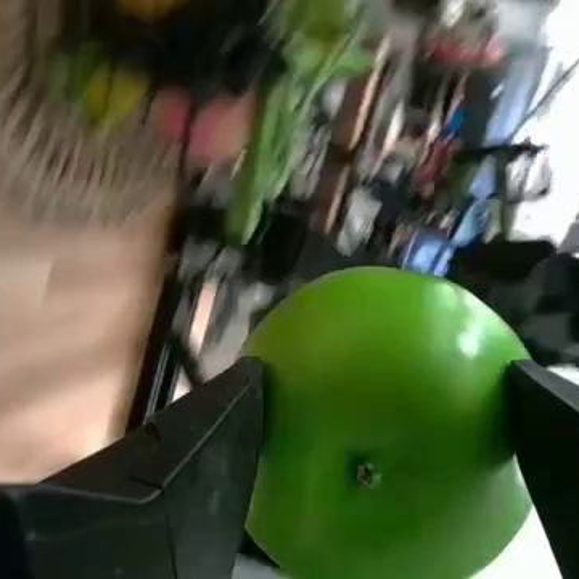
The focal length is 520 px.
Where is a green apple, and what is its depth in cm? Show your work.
Position in the image: (393, 500)
Edge pixels: (265, 426), (505, 422)
Apparent size = √((505 − 265)² + (426 − 422)²) = 240 px
Real size ≈ 4.5 cm
Distance from the camera = focal length × real size ÷ apparent size = 520 × 4.5 ÷ 240 = 9.8 cm
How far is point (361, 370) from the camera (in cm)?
9.3
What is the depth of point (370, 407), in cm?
9.2
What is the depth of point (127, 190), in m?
0.489
